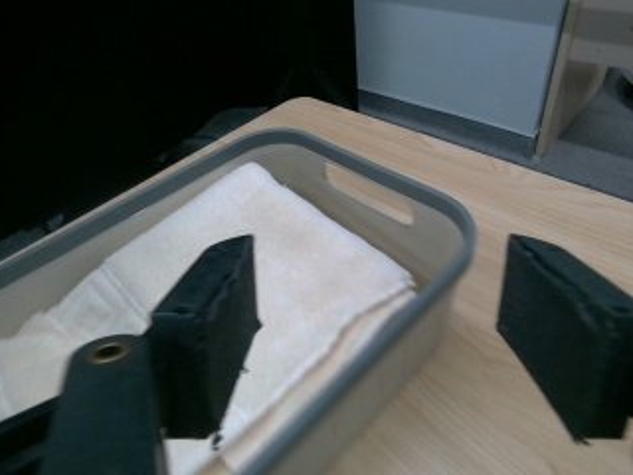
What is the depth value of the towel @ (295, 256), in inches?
It's roughly 11 in from the lens.

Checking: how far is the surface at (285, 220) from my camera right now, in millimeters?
Roughly 278 mm.

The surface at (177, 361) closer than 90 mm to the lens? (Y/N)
Y

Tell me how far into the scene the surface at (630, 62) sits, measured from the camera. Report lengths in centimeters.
The depth is 105 cm.

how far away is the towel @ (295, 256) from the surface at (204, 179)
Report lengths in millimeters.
~94 mm

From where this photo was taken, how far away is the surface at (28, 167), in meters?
Approximately 0.90 m.

